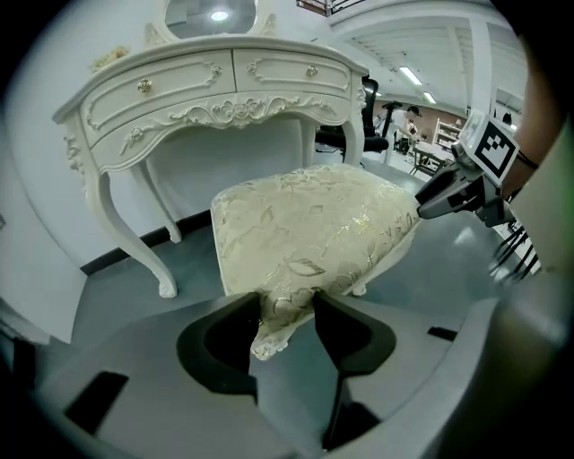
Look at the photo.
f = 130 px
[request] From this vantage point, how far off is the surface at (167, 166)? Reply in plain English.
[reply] I'd say 0.527 m.
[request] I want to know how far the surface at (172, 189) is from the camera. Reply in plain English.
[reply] The depth is 0.604 m.
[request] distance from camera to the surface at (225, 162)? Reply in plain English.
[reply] Depth: 0.671 m.
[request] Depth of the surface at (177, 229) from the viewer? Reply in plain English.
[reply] Somewhere near 0.670 m.
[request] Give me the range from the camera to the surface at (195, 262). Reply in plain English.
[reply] The surface at (195, 262) sits about 0.610 m away.
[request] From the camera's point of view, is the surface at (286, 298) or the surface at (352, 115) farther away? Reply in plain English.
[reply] My answer is the surface at (352, 115).
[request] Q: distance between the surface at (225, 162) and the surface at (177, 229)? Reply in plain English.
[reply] Looks like 0.478 m.
